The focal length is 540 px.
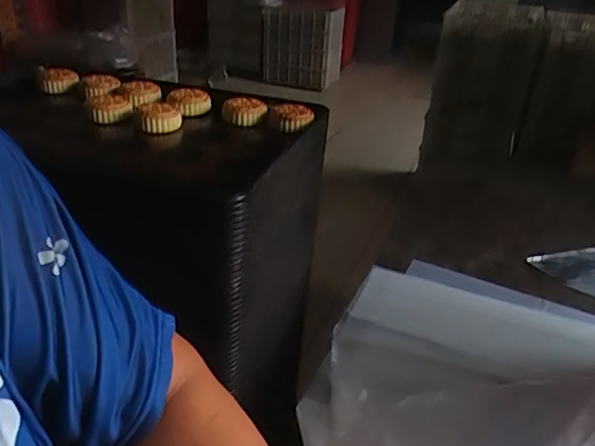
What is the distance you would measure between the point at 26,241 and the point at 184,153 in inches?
22.41

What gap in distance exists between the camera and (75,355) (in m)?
0.288

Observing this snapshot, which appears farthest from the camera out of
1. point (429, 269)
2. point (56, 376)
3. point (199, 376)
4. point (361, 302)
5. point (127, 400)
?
point (429, 269)

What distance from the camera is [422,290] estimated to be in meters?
1.035

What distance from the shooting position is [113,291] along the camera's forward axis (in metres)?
0.312

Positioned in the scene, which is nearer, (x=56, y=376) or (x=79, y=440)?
(x=56, y=376)

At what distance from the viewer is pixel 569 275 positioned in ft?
3.458

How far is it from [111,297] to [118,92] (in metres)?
0.748

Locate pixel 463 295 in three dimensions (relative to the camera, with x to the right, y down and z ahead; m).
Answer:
(0.312, 0.137, 1.016)

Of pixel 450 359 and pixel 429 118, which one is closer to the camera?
pixel 450 359

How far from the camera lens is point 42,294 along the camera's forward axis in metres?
0.270

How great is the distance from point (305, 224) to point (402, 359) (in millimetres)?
336

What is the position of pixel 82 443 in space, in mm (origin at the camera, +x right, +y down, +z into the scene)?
(-129, 132, 324)

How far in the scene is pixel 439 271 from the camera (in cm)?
108.6

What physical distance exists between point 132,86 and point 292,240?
1.372 ft

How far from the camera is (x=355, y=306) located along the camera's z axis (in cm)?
96.3

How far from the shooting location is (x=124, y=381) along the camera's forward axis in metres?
0.317

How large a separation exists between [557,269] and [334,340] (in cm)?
53.7

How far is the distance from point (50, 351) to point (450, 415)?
383 mm

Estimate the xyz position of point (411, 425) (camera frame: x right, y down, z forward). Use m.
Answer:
(0.112, 0.200, 0.532)

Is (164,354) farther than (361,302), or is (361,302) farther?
(361,302)

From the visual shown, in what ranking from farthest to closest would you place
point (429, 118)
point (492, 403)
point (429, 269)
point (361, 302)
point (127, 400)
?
point (429, 118) → point (429, 269) → point (361, 302) → point (492, 403) → point (127, 400)

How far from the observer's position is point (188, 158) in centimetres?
79.7
